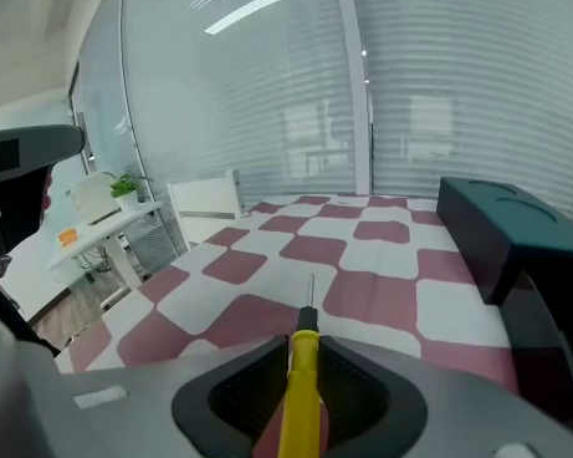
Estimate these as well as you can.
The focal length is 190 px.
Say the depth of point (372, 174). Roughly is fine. 16 in
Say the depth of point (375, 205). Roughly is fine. 14 in
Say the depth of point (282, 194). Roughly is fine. 22 in
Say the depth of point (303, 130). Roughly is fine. 18 in
